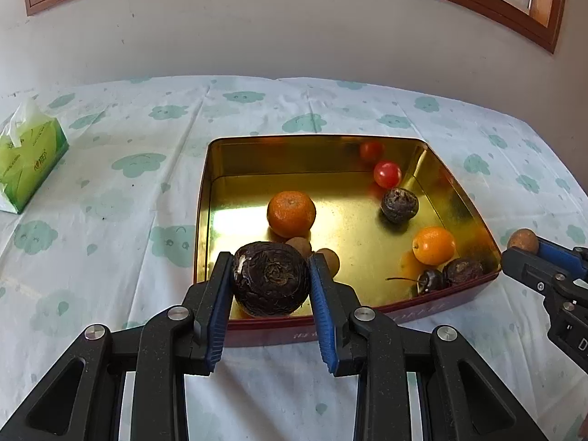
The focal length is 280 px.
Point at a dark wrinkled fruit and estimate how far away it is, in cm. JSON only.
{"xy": [270, 279], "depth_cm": 10.2}
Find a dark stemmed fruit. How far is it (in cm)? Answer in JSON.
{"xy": [428, 280], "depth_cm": 18.9}
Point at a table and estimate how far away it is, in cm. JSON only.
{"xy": [86, 197], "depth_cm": 26.4}
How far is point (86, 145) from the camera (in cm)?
33.5
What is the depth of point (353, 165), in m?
0.302
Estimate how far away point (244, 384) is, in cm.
15.1
